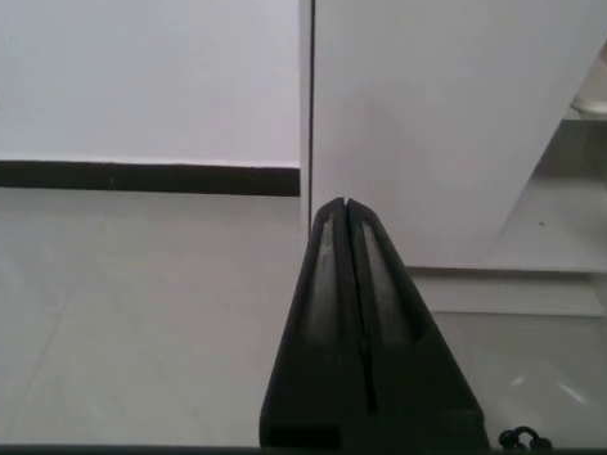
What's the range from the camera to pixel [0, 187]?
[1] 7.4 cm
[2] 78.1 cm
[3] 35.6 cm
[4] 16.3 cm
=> 2
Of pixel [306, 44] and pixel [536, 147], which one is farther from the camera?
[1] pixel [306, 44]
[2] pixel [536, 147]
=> 2
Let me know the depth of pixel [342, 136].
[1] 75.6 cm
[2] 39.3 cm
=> 2
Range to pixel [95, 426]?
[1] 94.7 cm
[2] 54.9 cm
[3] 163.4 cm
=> 2
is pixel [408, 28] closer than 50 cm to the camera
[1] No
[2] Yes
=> 2
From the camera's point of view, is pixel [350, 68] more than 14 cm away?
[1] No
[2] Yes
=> 2
